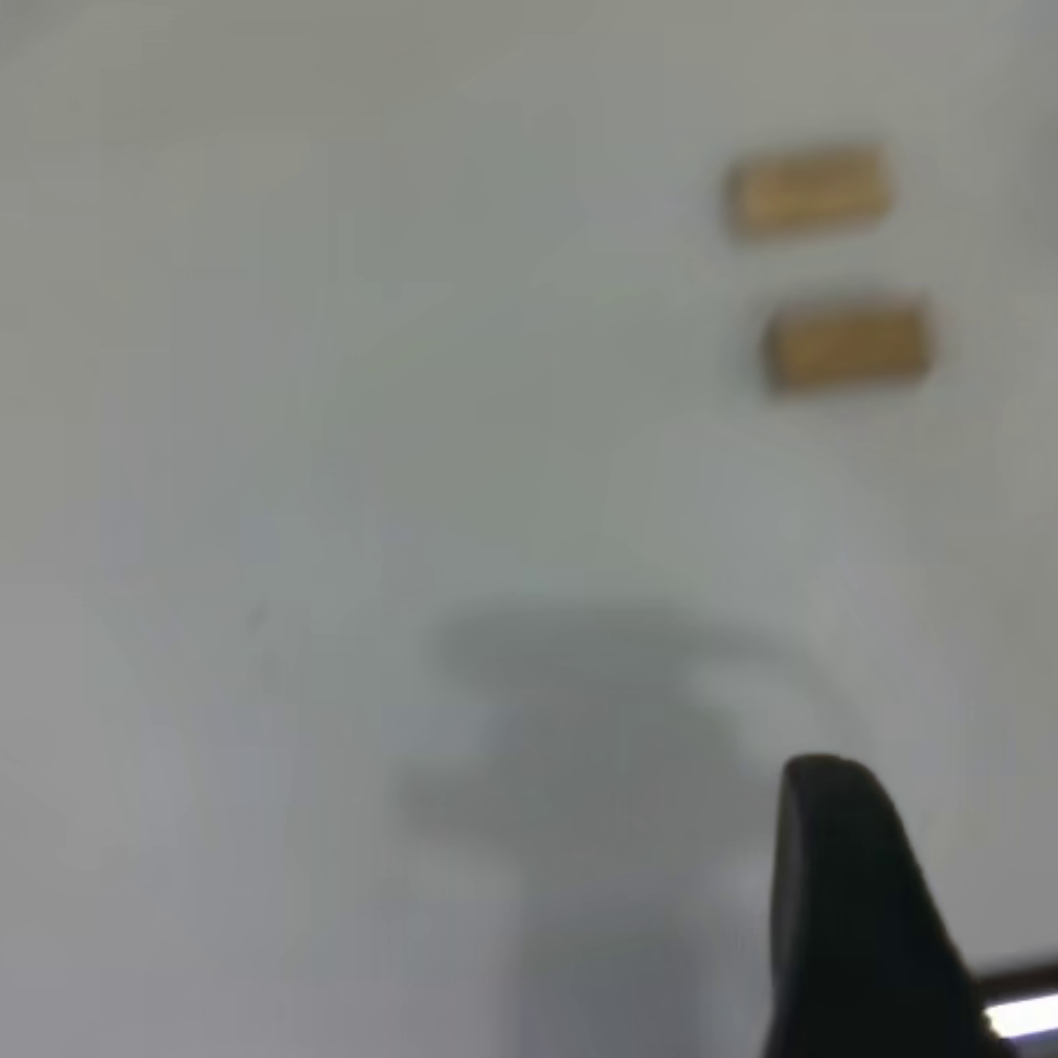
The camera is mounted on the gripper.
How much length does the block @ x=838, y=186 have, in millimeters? 66 mm
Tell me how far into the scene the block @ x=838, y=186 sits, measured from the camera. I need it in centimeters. 58.5 cm
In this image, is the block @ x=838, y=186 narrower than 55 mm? yes
